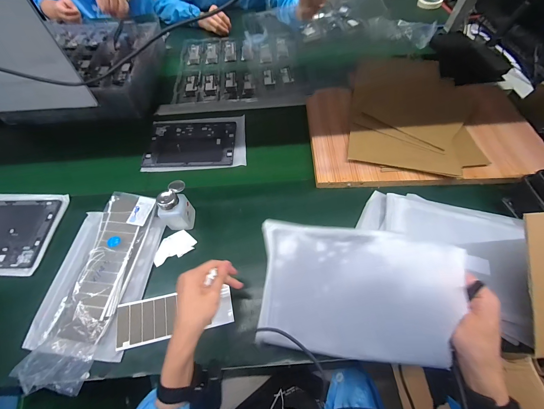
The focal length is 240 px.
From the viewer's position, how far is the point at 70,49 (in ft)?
2.58

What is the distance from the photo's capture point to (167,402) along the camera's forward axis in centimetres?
32.9

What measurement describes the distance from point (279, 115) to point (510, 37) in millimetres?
947

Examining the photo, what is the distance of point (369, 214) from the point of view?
1.821 feet

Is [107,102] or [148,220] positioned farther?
[107,102]

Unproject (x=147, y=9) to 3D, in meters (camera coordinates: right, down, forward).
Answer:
(-0.656, -1.024, 1.252)

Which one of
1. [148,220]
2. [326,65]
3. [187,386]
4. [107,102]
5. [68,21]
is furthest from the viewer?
[68,21]

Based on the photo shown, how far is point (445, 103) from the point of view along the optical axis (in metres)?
0.67

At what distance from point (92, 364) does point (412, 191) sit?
0.77 metres

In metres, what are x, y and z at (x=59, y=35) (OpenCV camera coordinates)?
(-0.744, -0.591, 0.836)

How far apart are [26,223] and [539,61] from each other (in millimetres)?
1582

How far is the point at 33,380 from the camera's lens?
1.309 feet

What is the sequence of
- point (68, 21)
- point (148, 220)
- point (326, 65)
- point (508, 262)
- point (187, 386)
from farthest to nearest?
point (68, 21)
point (326, 65)
point (148, 220)
point (508, 262)
point (187, 386)

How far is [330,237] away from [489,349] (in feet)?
0.75

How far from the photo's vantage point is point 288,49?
0.92 meters

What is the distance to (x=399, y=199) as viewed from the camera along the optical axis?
0.54 m

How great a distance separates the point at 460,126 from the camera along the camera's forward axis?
2.104ft

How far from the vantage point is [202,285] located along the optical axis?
1.194 ft

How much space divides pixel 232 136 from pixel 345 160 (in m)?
0.34

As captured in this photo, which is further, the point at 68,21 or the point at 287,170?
the point at 68,21

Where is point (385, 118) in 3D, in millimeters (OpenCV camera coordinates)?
(314, -239, 660)

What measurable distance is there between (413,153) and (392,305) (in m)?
0.42

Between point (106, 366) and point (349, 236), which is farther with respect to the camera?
point (106, 366)
